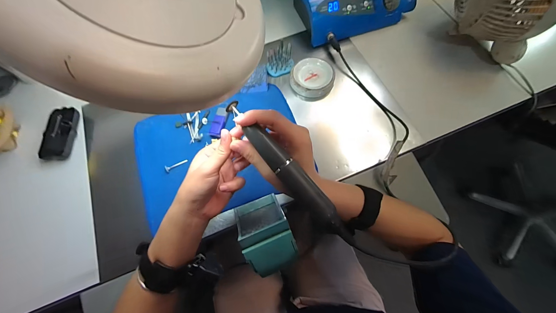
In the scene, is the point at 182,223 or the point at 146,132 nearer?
the point at 182,223

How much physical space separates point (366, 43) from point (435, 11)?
0.166 m

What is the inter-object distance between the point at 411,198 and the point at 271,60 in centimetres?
40.5

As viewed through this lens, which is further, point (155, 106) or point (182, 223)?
point (182, 223)

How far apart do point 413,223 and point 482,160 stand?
112.0 cm

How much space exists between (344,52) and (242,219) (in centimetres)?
45.7

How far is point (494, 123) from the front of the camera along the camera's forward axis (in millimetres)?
912

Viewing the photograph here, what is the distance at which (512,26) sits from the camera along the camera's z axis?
1.448ft

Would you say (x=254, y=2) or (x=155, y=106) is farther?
(x=254, y=2)

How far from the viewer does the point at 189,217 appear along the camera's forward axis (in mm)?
279

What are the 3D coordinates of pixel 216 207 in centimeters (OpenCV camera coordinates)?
(-7.8, 6.5, 29.7)

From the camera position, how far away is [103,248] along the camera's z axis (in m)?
0.554

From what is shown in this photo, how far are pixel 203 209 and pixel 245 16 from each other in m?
0.214

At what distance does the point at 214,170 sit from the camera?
27.2 cm

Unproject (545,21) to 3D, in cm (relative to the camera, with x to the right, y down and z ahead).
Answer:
(46.4, -23.4, 40.7)

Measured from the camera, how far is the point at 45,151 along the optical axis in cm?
44.1

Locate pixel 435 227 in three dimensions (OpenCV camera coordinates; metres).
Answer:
(0.220, 0.099, 0.327)

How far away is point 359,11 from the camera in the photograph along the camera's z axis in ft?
1.711

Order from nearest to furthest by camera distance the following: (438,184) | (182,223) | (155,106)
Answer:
1. (155,106)
2. (182,223)
3. (438,184)

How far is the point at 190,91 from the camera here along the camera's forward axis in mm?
183

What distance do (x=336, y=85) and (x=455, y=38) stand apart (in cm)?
29.9

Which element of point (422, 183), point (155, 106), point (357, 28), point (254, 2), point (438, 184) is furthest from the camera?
point (438, 184)

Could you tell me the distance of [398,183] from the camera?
48.1cm
